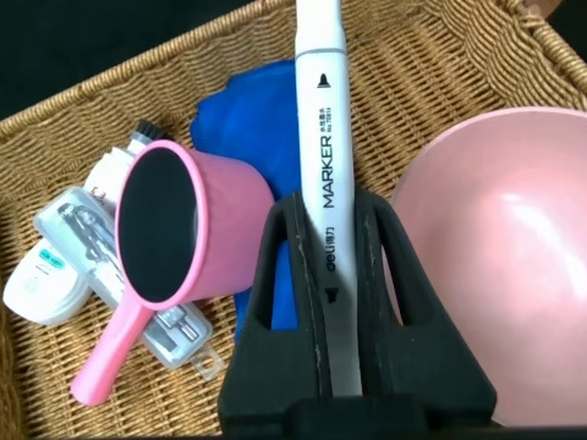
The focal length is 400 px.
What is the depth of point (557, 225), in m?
0.220
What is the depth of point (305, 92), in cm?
10.9
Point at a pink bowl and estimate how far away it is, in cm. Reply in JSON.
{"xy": [542, 202], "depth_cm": 22.3}
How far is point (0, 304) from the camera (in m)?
0.275
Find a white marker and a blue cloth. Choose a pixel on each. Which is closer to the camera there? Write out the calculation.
White marker: pixel (322, 60), depth ≈ 10.8 cm
Blue cloth: pixel (243, 127), depth ≈ 25.2 cm
Comparison: 10.8 < 25.2
Closer: white marker
